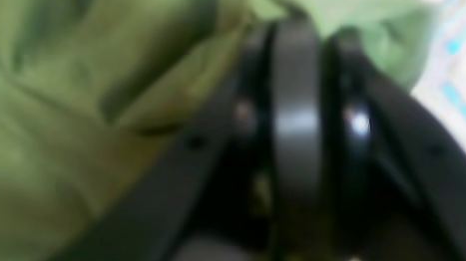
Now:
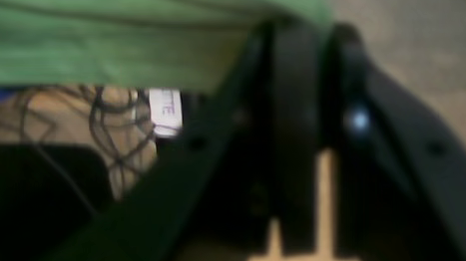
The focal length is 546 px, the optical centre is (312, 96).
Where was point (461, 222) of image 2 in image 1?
on the gripper
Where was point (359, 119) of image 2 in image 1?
on the gripper
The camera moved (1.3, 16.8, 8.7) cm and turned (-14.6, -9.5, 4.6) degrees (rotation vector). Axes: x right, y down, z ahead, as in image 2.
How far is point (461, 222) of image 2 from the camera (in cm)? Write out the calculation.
Match in image 1: it moves with the camera, so can't triangulate
Depth ≈ 6.7 cm
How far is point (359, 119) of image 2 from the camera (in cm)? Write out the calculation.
Match in image 1: it moves with the camera, so can't triangulate
Depth ≈ 9.2 cm
